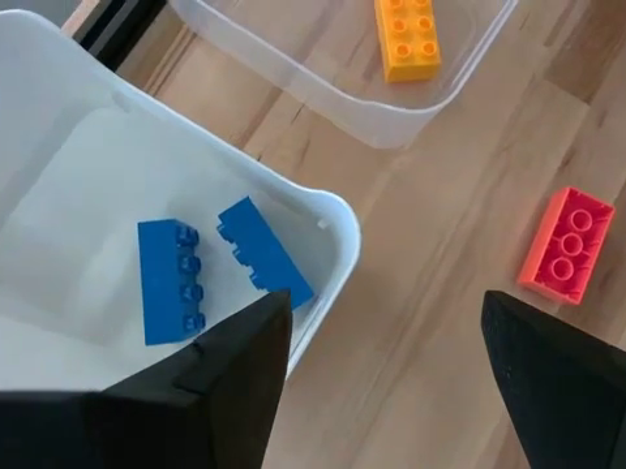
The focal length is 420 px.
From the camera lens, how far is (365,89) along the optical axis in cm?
27.3

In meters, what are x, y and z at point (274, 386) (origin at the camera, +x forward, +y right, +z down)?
(0.091, -0.008, 0.032)

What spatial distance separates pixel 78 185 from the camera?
0.268 m

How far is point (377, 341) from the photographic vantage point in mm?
253

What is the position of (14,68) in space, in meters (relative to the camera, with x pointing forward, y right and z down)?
(0.220, -0.143, -0.080)

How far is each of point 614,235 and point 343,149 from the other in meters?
0.185

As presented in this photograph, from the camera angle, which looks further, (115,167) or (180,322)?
(115,167)

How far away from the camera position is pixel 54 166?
0.885 feet

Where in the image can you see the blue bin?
(327, 214)

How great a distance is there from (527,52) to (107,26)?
0.273 meters

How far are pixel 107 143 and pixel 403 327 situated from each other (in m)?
0.212

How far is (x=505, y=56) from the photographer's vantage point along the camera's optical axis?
27.2 centimetres

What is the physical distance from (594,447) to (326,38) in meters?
0.273

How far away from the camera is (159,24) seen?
28.3 centimetres

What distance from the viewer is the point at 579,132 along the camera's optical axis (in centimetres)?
26.3

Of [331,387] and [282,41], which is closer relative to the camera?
[331,387]

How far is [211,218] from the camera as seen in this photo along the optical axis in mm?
263

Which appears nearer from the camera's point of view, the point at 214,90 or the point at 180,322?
the point at 180,322
